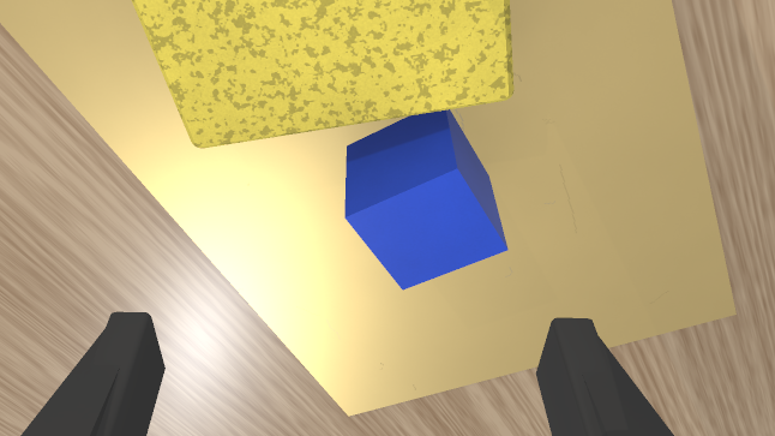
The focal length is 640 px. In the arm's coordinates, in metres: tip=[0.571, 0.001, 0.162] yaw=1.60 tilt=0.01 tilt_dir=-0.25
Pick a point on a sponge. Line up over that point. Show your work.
Sponge: at (330, 1)
Spot straight below the gripper: (354, 32)
Error right in the picture ≈ -0.007 m
Error up in the picture ≈ 0.010 m
Picture right, in the arm's axes = (cos(yaw), sin(yaw)) = (cos(1.60), sin(1.60)) = (-0.029, 1.000)
Picture up, in the arm's axes = (-sin(yaw), cos(yaw)) = (-1.000, -0.029)
Move = error right × picture right + error up × picture up = -0.007 × (-0.029, 1.000) + 0.010 × (-1.000, -0.029) = (-0.010, -0.007) m
New position = tip + move = (0.571, 0.001) + (-0.010, -0.007) = (0.561, -0.006) m
Distance to move = √((-0.010)² + (-0.007)²) = 0.012 m
Lined up before the move (within 0.02 m)? 0.012 < 0.02, so yes
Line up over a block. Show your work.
Block: at (421, 198)
Spot straight below the gripper: (354, 32)
Error right in the picture ≈ 0.023 m
Error up in the picture ≈ -0.053 m
Picture right, in the arm's axes = (cos(yaw), sin(yaw)) = (cos(1.60), sin(1.60)) = (-0.029, 1.000)
Picture up, in the arm's axes = (-sin(yaw), cos(yaw)) = (-1.000, -0.029)
Move = error right × picture right + error up × picture up = 0.023 × (-0.029, 1.000) + (-0.053) × (-1.000, -0.029) = (0.052, 0.025) m
New position = tip + move = (0.571, 0.001) + (0.052, 0.025) = (0.623, 0.026) m
Distance to move = √(0.052² + 0.025²) = 0.058 m
Lined up before the move (within 0.02 m)? 0.058 ≥ 0.02, so no
